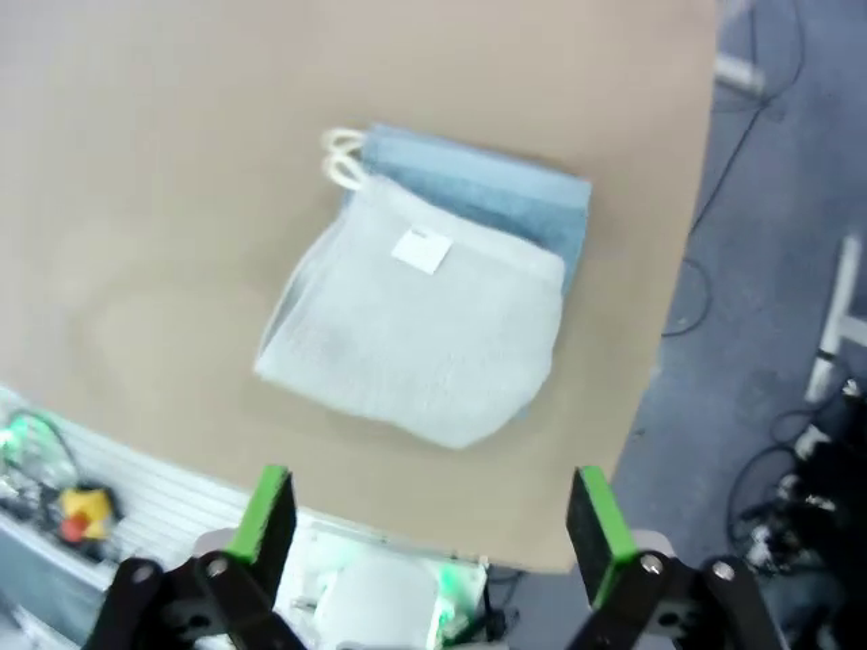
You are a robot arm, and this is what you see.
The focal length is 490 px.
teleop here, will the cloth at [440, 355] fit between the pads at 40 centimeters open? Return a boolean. true
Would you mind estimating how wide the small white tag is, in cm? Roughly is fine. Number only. 3
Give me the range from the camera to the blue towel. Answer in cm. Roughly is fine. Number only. 32
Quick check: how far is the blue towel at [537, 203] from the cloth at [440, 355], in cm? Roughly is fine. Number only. 12
